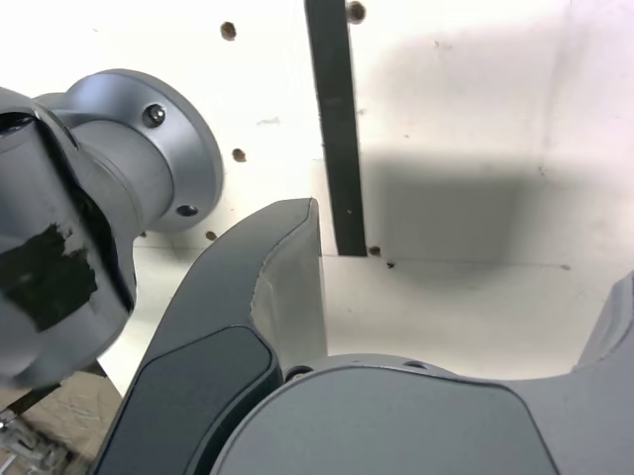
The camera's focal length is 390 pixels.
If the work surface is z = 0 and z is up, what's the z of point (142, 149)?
0.030 metres.
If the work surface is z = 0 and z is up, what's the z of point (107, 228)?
0.079 metres.
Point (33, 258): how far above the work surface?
0.112 metres.
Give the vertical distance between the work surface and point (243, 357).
0.161 metres.
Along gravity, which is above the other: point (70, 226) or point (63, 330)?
Point (63, 330).
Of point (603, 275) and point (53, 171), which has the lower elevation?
Point (603, 275).
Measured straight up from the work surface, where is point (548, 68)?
0.000 metres.
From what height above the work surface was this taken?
0.202 metres.
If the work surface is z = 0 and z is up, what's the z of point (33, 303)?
0.121 metres.
